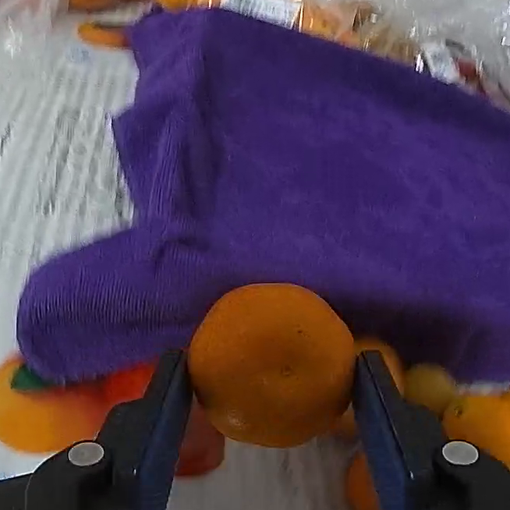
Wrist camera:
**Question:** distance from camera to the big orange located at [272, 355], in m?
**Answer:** 0.107 m

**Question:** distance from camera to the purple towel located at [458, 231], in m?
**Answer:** 0.267 m

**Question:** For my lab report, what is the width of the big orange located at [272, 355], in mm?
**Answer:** 40 mm

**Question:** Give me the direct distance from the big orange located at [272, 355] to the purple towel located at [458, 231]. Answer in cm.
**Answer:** 19.6 cm

